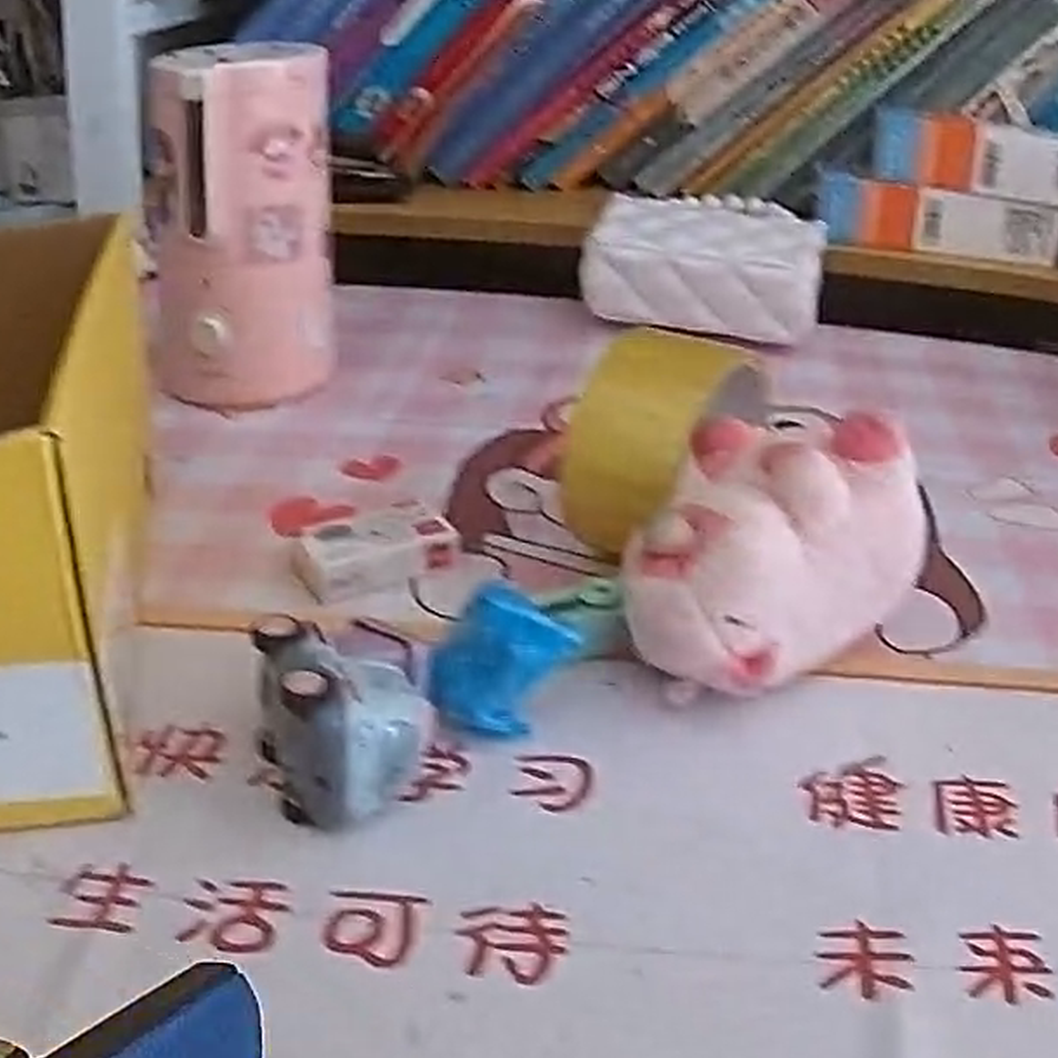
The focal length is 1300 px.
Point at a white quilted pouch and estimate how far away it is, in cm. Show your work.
Position in the image: (705, 266)
Edges: (583, 245), (822, 283)
Apparent span = sqrt((822 - 583)**2 + (283 - 245)**2) = 242 px
Actual span ~ 12.4 cm
Depth = focal length * actual span / apparent span = 1300 * 12.4 / 242 = 66.6 cm
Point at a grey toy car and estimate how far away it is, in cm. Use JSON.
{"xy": [340, 722], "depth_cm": 32.1}
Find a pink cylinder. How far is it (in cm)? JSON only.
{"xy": [241, 228], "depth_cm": 51.9}
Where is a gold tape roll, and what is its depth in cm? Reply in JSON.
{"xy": [649, 436], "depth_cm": 41.9}
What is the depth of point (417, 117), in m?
0.745
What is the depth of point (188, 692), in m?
0.386
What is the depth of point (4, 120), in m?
0.824
